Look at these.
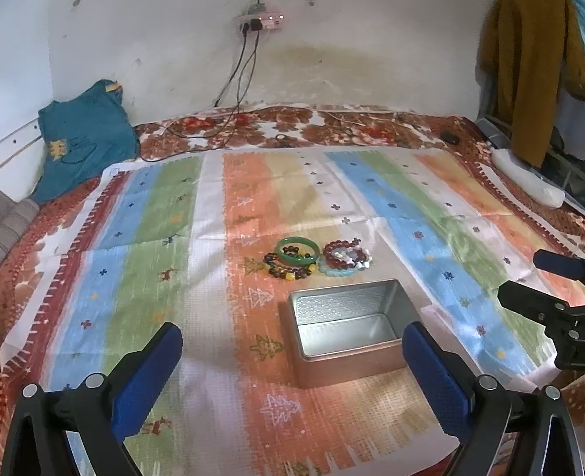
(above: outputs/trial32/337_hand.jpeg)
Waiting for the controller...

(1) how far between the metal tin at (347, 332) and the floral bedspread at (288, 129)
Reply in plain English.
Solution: The distance from the metal tin at (347, 332) to the floral bedspread at (288, 129) is 0.807 metres.
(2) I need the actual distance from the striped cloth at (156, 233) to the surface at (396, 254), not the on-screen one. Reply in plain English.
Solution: The straight-line distance between the striped cloth at (156, 233) and the surface at (396, 254) is 0.450 metres.
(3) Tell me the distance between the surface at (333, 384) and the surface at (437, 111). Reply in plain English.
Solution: A straight line from the surface at (333, 384) to the surface at (437, 111) would be 1.364 metres long.
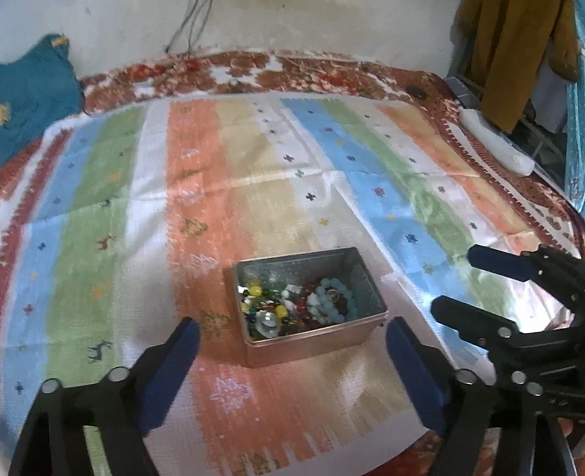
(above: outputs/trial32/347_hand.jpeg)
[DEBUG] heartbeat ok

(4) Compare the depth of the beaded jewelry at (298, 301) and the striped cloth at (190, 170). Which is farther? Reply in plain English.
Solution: Comparing how far the beaded jewelry at (298, 301) and the striped cloth at (190, 170) are from the camera, the farther is the striped cloth.
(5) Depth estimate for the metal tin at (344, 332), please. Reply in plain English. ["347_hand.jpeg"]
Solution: From the lens, the metal tin at (344, 332) is about 0.243 metres away.
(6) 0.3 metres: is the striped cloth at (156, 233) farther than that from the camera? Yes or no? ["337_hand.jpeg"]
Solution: yes
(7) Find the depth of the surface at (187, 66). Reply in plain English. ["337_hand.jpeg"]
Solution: The camera is separated from the surface at (187, 66) by 0.871 metres.
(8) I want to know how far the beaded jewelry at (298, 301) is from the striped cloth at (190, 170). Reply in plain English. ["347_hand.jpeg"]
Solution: The distance of the beaded jewelry at (298, 301) from the striped cloth at (190, 170) is about 0.302 metres.
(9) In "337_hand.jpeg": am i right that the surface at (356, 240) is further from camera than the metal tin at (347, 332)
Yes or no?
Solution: yes
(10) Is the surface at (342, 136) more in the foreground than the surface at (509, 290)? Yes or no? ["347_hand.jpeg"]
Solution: no
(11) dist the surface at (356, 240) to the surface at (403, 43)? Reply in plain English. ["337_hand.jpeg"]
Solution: The 3D distance between the surface at (356, 240) and the surface at (403, 43) comes to 1.053 metres.
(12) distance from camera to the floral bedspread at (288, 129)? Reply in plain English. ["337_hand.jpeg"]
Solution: The floral bedspread at (288, 129) appears at a camera distance of 0.938 metres.
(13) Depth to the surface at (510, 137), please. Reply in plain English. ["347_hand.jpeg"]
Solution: From the lens, the surface at (510, 137) is about 0.811 metres away.
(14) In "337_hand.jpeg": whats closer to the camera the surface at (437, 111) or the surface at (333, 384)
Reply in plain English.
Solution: The surface at (437, 111) and the surface at (333, 384) differ in depth, and the closer of them is the surface at (333, 384).
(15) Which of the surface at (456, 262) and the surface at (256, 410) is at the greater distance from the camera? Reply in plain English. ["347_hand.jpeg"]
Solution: Of the pair the surface at (456, 262) and the surface at (256, 410), the one farther out is the surface at (456, 262).
